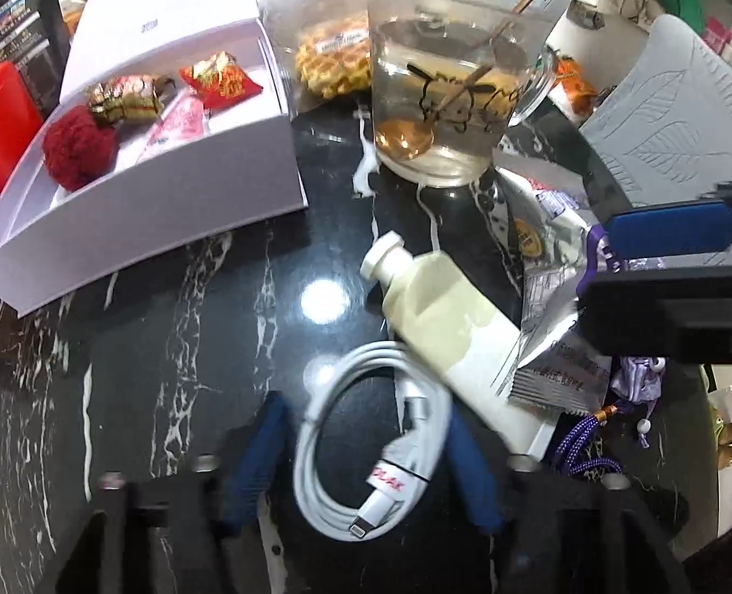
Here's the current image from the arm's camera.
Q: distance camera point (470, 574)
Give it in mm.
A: 90 mm
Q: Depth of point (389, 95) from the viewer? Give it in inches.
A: 5.4 in
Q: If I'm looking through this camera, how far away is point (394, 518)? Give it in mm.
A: 97 mm
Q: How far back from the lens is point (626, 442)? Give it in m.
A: 0.112 m
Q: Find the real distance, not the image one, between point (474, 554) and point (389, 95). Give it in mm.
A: 202 mm
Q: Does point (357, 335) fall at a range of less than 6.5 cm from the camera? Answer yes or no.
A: No
